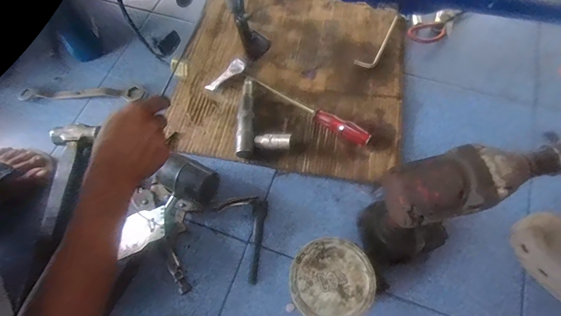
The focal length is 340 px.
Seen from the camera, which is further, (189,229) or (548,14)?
(189,229)

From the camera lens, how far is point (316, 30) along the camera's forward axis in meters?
0.710

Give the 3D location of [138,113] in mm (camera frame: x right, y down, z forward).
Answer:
(-171, -54, 406)

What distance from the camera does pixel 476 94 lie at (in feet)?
2.086

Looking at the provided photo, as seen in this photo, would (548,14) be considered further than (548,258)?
No

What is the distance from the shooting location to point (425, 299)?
1.598 feet

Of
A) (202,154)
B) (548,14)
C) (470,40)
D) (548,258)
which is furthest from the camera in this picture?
(470,40)

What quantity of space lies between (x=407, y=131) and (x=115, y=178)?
1.545 ft

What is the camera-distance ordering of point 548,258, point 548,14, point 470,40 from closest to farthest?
point 548,14
point 548,258
point 470,40

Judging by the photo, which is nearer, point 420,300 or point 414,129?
point 420,300

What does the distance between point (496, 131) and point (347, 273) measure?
1.326 feet

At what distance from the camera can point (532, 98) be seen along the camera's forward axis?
24.63 inches

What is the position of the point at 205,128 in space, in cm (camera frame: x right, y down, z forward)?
(-13.9, -5.5, 62.4)

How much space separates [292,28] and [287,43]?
46mm

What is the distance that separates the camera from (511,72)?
25.32 inches

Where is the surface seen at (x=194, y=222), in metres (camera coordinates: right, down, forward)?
(-0.139, 0.105, 0.547)

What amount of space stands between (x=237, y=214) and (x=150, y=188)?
0.156 metres

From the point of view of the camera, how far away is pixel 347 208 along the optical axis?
55.0cm

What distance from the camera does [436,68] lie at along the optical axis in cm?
65.6

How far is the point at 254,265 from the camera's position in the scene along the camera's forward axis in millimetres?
514

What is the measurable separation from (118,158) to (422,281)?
0.449 meters

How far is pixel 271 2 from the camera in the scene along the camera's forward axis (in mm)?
760

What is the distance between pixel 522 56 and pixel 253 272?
0.635m
